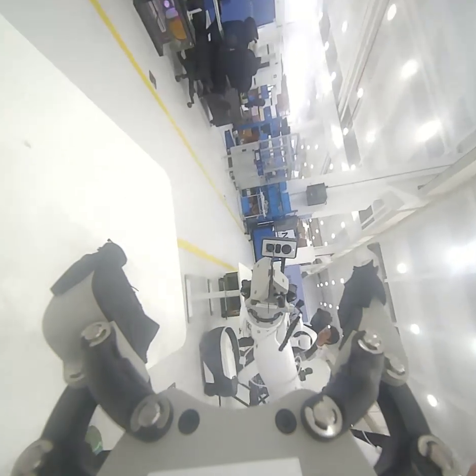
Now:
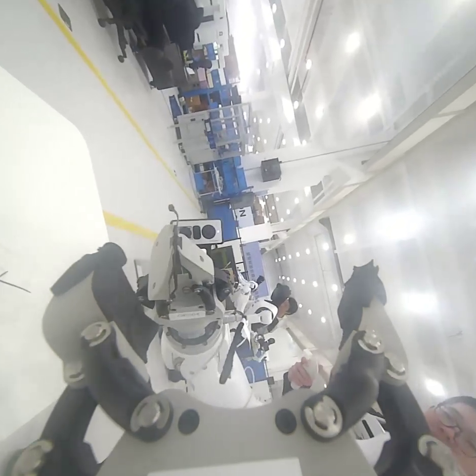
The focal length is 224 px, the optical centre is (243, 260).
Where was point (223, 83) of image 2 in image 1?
[274, 116]
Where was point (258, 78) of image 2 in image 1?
[307, 108]
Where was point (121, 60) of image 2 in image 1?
[189, 106]
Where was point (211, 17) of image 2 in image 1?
[267, 64]
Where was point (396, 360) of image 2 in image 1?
on the gripper
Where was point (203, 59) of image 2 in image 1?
[257, 98]
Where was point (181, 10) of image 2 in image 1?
[241, 61]
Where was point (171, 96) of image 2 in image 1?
[226, 131]
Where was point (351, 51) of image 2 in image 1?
[407, 77]
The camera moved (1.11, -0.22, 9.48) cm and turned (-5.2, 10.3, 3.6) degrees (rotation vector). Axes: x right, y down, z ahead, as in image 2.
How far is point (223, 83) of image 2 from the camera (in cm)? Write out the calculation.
Match in image 1: (274, 116)
Lens distortion: small
With the camera's turn undone = (274, 116) rotated by (5.2, -10.3, -3.6) degrees = (224, 86)
Disparity in y = 86 − 83 = 3 px, too small to triangulate
Estimated depth ≈ 494.9 cm
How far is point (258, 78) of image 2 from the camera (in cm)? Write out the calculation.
Match in image 1: (307, 108)
Lens distortion: small
With the camera's turn undone = (307, 108) rotated by (5.2, -10.3, -3.6) degrees = (258, 79)
Disparity in y = 79 − 78 = 1 px, too small to triangulate
Estimated depth ≈ 536.5 cm
